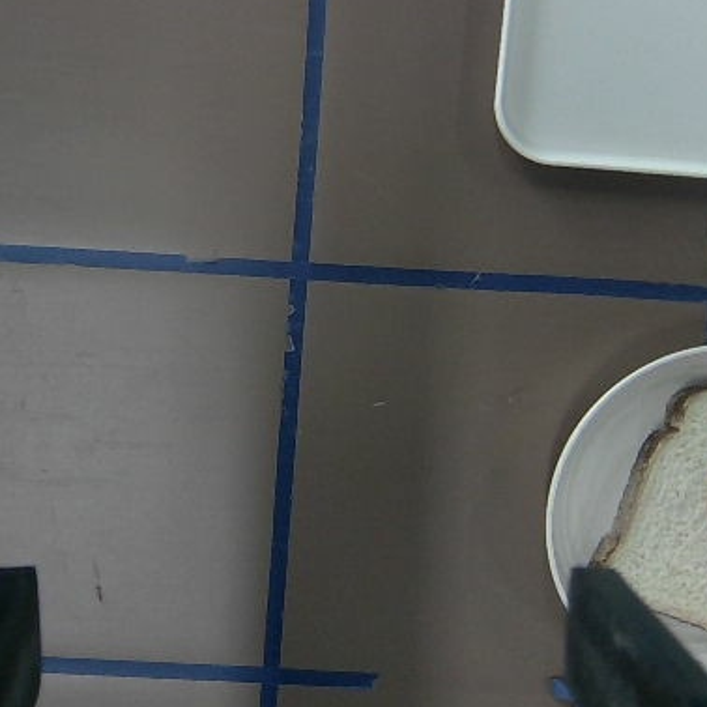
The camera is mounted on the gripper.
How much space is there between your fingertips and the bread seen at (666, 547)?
It's 0.410 meters.
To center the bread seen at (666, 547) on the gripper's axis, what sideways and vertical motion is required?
It's 0.230 meters to the right and 0.129 meters down in the gripper's frame.
